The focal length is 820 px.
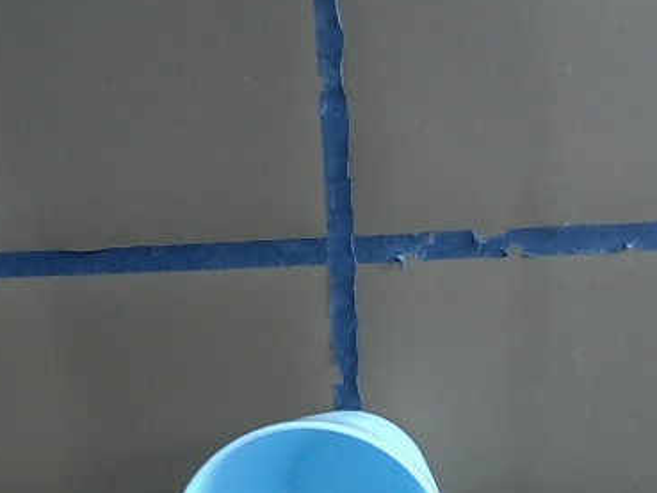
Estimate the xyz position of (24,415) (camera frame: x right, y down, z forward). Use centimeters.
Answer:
(-11.4, 6.4, 31.1)

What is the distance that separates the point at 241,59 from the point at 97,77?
2.15 inches

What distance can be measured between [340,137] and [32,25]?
123mm

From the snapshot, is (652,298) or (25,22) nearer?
(652,298)

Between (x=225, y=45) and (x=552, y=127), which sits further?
(x=225, y=45)

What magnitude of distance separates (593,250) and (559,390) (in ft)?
0.163

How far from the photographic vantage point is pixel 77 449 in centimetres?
30.7

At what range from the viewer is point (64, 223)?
31.0 centimetres

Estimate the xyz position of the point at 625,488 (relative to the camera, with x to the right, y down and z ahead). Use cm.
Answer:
(10.2, 8.3, 27.4)

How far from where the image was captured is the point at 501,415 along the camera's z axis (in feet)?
0.925

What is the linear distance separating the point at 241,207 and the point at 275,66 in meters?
0.051

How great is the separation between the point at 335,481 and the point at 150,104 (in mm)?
151

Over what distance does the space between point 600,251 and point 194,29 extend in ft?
0.538

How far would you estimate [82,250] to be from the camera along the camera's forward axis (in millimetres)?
309

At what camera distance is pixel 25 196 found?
0.313 meters

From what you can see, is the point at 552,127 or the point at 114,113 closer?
the point at 552,127

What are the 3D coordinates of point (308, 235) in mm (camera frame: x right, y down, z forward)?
(-7, -4, 295)

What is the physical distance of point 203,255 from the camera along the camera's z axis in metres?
0.301

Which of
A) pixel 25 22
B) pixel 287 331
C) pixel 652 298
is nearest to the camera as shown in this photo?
pixel 652 298

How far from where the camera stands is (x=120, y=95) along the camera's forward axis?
308 mm

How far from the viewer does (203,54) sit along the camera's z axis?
0.996 feet

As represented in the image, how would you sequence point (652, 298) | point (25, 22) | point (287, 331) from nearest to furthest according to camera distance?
1. point (652, 298)
2. point (287, 331)
3. point (25, 22)

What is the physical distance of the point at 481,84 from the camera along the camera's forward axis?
28.7cm
